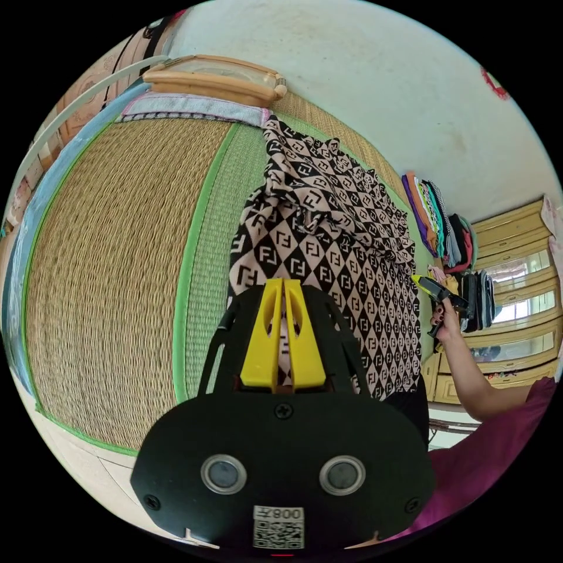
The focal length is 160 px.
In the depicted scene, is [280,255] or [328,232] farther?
[328,232]

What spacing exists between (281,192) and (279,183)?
15 mm

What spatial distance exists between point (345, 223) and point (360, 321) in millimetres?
187

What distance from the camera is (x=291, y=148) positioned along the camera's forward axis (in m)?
0.271

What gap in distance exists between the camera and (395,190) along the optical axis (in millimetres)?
660

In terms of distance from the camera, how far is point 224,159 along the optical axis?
0.227m

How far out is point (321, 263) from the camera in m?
0.267

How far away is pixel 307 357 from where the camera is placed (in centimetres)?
7.0

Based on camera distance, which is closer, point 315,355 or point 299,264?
point 315,355

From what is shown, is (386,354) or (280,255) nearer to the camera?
(280,255)

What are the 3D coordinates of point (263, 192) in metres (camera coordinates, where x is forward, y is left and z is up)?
(0.217, 0.030, 0.136)

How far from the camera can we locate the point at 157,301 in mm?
160

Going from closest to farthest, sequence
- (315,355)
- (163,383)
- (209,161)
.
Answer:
(315,355) → (163,383) → (209,161)

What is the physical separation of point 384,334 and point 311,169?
0.389m

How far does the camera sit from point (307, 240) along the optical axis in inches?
10.22

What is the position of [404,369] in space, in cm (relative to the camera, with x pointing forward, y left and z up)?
(36.6, -35.5, -24.7)

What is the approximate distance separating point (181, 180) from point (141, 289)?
17.1 cm

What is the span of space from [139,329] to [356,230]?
370mm

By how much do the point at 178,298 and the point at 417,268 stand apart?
866 millimetres

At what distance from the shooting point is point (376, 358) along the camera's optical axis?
1.004 feet

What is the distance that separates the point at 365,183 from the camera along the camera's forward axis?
16.31 inches

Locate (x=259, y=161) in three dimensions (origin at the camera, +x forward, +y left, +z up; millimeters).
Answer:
(266, 48, 242)

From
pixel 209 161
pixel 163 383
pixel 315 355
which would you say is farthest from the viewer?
pixel 209 161
